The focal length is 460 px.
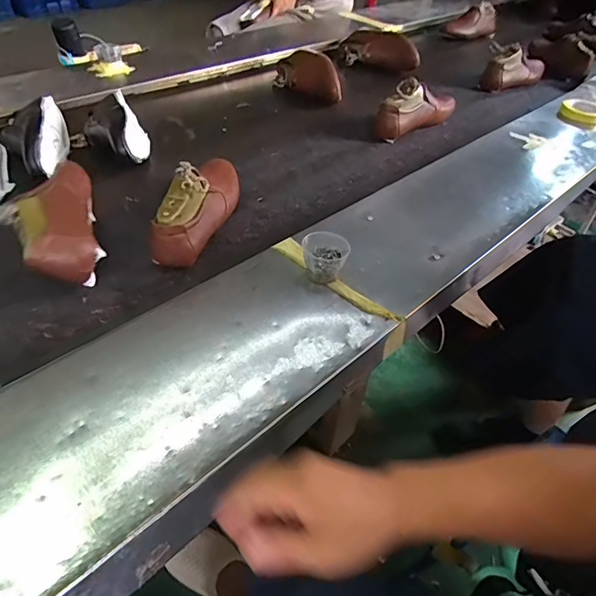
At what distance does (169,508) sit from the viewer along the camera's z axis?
0.405 meters

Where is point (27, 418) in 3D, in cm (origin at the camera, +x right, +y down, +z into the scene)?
(-27.0, 12.0, 45.6)

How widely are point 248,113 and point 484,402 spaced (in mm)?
948

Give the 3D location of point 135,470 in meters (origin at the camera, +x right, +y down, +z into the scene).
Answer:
(-0.152, 0.162, 0.430)

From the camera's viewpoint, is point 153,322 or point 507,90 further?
point 507,90

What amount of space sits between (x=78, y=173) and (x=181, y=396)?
0.435m

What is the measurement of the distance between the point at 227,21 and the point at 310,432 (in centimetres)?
150.6

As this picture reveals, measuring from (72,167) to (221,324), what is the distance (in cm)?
38.9

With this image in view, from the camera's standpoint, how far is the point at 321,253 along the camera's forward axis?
64.3 centimetres

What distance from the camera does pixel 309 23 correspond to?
1.750m

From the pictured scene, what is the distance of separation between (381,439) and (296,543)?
1085mm

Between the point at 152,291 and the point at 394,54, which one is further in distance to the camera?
the point at 394,54

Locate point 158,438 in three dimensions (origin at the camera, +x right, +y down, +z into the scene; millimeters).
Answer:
(-139, 139, 454)

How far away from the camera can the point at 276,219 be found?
0.805 meters

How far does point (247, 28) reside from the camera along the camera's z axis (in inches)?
69.33

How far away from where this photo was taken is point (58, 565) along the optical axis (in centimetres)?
36.9

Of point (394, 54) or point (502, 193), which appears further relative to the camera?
point (394, 54)

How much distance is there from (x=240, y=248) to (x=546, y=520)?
1.748 ft

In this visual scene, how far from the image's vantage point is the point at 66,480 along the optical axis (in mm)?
416

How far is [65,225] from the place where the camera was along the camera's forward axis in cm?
61.9

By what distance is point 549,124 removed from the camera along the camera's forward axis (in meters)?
1.103

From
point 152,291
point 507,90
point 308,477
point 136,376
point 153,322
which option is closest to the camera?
point 308,477

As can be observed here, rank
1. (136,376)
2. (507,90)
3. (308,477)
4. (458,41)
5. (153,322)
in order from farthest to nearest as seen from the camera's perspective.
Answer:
(458,41) → (507,90) → (153,322) → (136,376) → (308,477)
